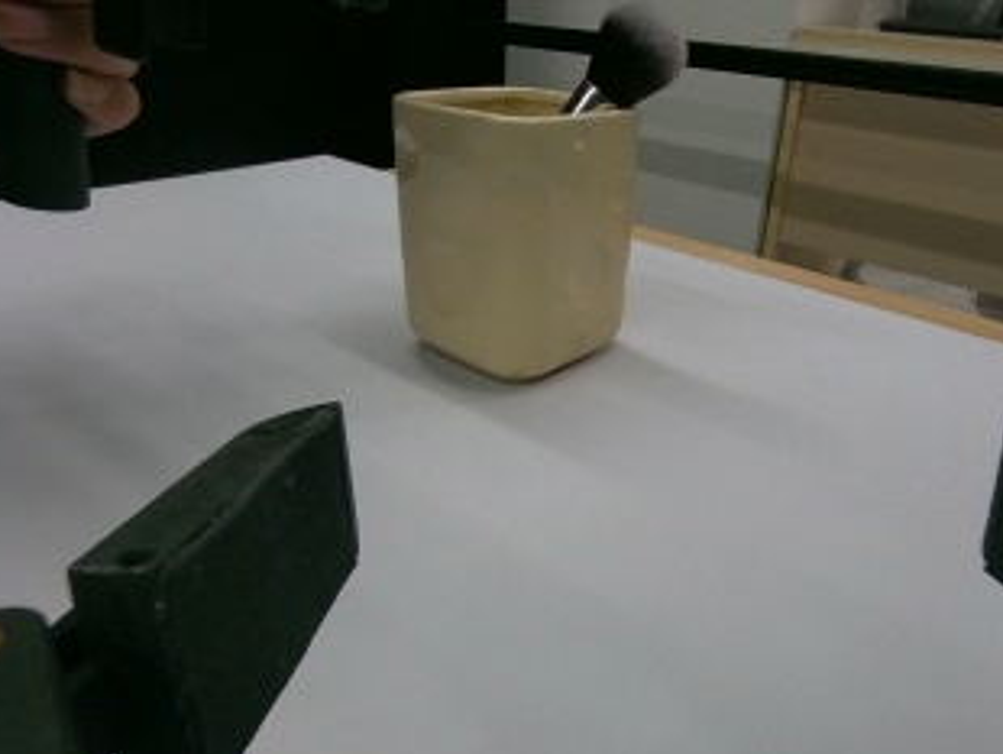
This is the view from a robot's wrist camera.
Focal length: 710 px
The estimated width of the cup seen at x=516, y=228 is 9.8cm.
The camera is separated from the cup seen at x=516, y=228 by 26.2cm.
